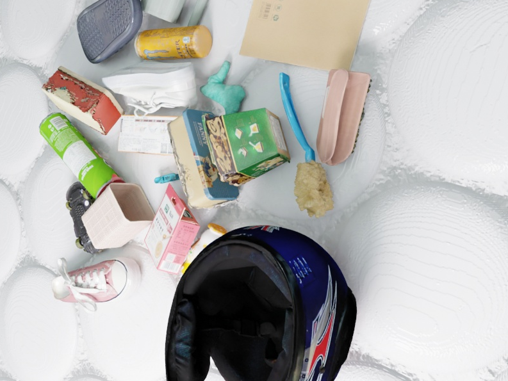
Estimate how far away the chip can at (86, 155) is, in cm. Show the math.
Edge pixels: (44, 118), (105, 188)
True size across the line of sight: about 19.3 cm
Apparent size = sqrt((105 - 44)^2 + (188 - 118)^2) = 93 px
Focal length: about 590 px
Distance from the camera = focal length * true size / apparent size = 590 * 19.3 / 93 = 122.4 cm
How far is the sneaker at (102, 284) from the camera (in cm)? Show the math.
Edge pixels: (51, 282), (140, 281)
True size across the line of sight: about 18.0 cm
Apparent size = sqrt((140 - 51)^2 + (282 - 281)^2) = 89 px
Distance from the camera = focal length * true size / apparent size = 590 * 18.0 / 89 = 119.3 cm
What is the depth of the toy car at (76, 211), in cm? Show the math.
Edge pixels: (78, 181), (86, 252)
True size across the line of sight: about 14.9 cm
Apparent size = sqrt((86 - 78)^2 + (252 - 181)^2) = 71 px
Distance from the camera = focal length * true size / apparent size = 590 * 14.9 / 71 = 123.8 cm
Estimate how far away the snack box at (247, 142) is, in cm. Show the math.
Edge pixels: (210, 154), (283, 133)
True size across the line of sight: about 12.5 cm
Apparent size = sqrt((283 - 210)^2 + (154 - 133)^2) = 76 px
Distance from the camera = focal length * true size / apparent size = 590 * 12.5 / 76 = 97.0 cm
